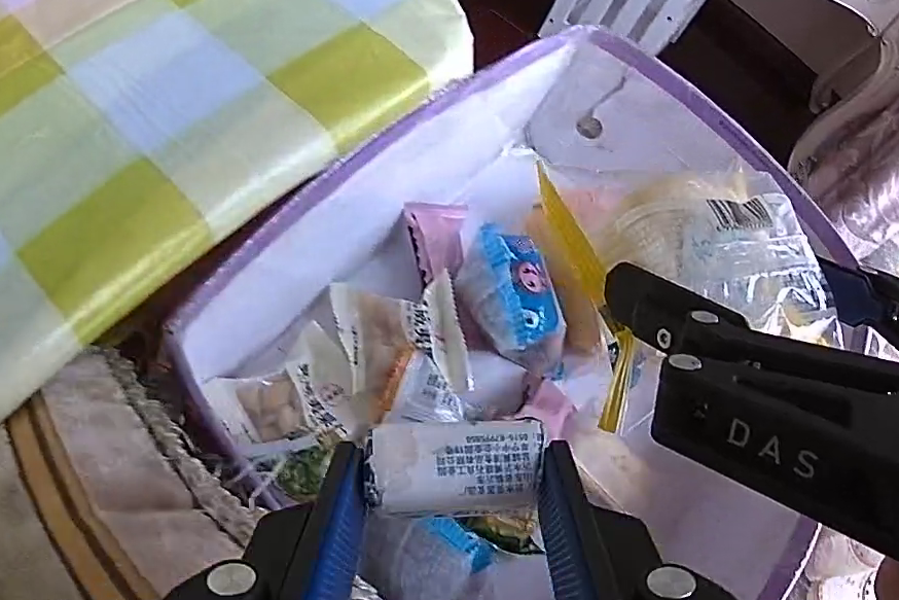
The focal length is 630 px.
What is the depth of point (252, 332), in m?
0.284
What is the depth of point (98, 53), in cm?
20.4
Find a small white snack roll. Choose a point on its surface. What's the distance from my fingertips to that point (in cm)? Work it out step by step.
Where the fingertips would meet: pixel (451, 470), depth ≈ 13.1 cm
Small white snack roll: pixel (481, 464), depth ≈ 11.2 cm
Ahead = object depth − fingertip depth = 11.2 − 13.1 = -1.9 cm
Right of the fingertips ≈ 0.5 cm
Down from the fingertips ≈ -0.6 cm
Straight-line distance = √(ahead² + right² + down²) = √((-1.9)² + 0.5² + (-0.6)²) = 2.1 cm
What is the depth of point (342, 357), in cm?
31.7
